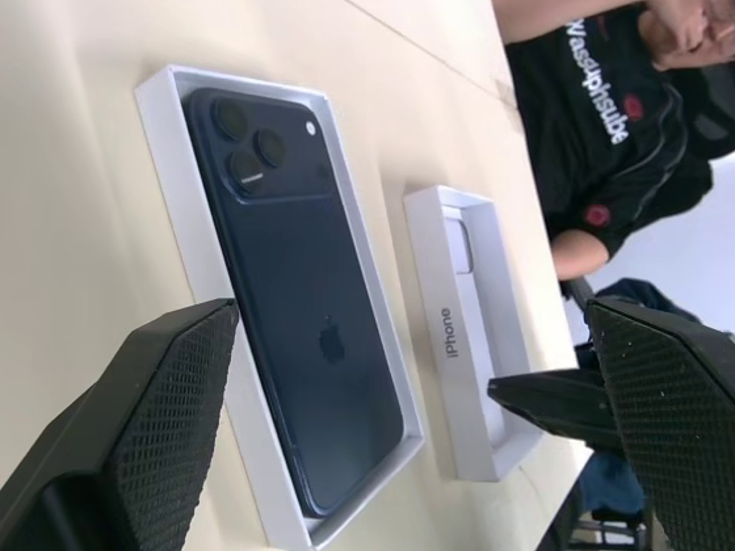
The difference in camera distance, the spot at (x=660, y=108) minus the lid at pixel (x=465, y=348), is 624 millimetres.
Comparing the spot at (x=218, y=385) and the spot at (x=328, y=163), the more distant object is the spot at (x=328, y=163).
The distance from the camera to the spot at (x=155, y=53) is 182 millimetres.
